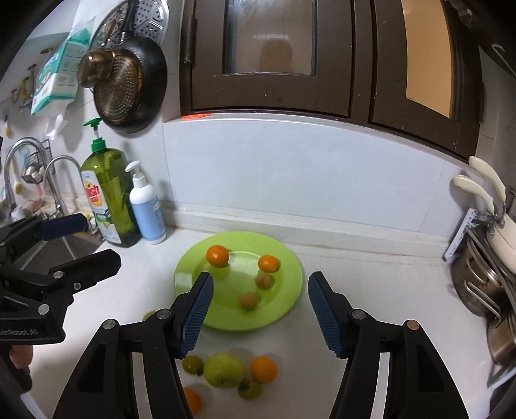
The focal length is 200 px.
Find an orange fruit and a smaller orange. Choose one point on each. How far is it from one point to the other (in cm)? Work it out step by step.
Orange fruit: pixel (264, 370), depth ≈ 18.5 cm
Smaller orange: pixel (269, 264), depth ≈ 33.3 cm
Offset in the image plane ≈ 10.2 cm
Depth offset = 33.3 − 18.5 = 14.8 cm
Straight-line distance = √(offset in the image plane² + depth offset²) = √(10.2² + 14.8²) = 18.0 cm
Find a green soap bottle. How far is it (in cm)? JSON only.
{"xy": [108, 185], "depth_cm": 30.1}
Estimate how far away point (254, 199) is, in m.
0.40
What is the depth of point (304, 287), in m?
0.33
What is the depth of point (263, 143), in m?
0.33
